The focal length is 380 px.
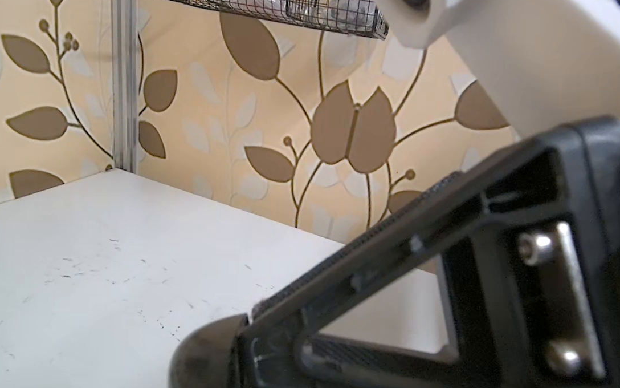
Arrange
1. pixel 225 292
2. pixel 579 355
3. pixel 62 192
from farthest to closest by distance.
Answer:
pixel 62 192 → pixel 225 292 → pixel 579 355

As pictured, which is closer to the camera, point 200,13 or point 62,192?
point 62,192

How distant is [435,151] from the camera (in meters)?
0.66

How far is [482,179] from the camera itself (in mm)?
82

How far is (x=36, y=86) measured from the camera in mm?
614

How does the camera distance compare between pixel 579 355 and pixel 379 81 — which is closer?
pixel 579 355

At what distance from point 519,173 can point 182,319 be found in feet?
1.32

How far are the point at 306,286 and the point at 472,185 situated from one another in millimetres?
42

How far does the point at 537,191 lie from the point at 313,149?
0.65 meters

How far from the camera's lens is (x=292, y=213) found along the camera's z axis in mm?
766

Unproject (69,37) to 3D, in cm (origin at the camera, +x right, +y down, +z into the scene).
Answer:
(-41.4, -24.8, 65.9)

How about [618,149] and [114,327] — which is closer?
[618,149]

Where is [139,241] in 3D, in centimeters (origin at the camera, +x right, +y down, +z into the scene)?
(-25.1, 6.6, 54.4)

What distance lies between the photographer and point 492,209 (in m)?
0.08

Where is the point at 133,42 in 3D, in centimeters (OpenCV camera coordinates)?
(-35.2, -27.5, 76.5)

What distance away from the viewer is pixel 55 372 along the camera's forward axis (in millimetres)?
315

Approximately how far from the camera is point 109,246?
51.1 cm

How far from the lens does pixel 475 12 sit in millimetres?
115

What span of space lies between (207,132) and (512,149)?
2.452ft

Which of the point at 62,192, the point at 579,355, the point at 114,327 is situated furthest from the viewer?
the point at 62,192

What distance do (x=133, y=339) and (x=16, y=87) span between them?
456 mm

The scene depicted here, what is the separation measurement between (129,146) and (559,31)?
84.8cm

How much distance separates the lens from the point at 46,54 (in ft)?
2.05
